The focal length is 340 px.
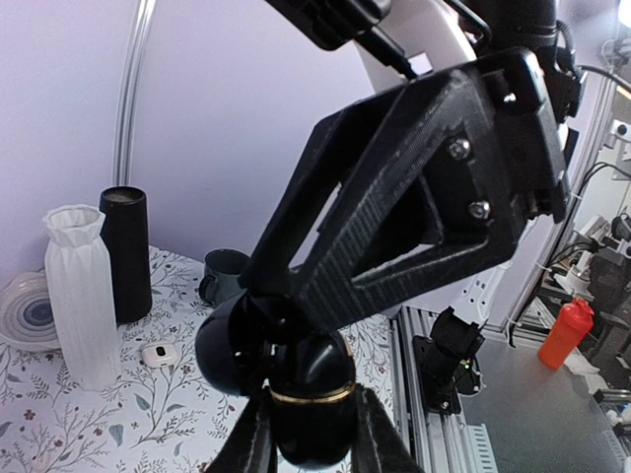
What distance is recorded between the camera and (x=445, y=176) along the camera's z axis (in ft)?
0.327

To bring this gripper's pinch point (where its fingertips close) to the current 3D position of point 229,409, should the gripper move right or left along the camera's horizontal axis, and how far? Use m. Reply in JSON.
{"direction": "left", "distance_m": 0.113}

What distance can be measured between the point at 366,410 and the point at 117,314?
52.3 cm

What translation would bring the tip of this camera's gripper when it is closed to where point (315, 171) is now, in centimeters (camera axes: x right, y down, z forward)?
(0.1, -7.1, 1.2)

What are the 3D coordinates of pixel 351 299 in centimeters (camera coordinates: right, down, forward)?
(1.0, 1.8, 8.8)

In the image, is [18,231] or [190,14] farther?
[190,14]

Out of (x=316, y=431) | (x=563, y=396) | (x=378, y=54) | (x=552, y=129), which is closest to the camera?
(x=316, y=431)

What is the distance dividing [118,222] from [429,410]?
0.553 meters

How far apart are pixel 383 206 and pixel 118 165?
2.618 ft

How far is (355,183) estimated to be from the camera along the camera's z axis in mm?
88

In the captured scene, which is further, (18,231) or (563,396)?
(563,396)

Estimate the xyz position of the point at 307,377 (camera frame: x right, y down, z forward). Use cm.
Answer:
(-0.1, 3.3, 7.2)

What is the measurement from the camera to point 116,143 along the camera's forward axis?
682 millimetres

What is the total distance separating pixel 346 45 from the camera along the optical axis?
1.888ft

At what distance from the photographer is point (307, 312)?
0.273ft

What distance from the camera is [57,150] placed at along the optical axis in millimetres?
503

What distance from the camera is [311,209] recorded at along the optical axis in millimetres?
101

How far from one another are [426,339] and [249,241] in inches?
17.30

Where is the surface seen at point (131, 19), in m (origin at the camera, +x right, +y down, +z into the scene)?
(-0.398, -0.469, 0.565)

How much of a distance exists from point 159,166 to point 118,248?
341 mm

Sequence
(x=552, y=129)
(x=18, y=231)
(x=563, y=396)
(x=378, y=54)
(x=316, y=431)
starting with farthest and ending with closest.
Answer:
(x=563, y=396), (x=18, y=231), (x=378, y=54), (x=552, y=129), (x=316, y=431)

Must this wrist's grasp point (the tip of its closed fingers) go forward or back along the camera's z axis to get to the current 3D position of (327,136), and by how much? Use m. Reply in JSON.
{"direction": "forward", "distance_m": 0.024}

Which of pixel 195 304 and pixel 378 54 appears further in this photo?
pixel 195 304

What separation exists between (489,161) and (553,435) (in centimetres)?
64.5

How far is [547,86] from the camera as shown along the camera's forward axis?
16.5 centimetres

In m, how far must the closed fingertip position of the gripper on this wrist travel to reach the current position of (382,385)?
0.477

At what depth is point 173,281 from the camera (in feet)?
2.082
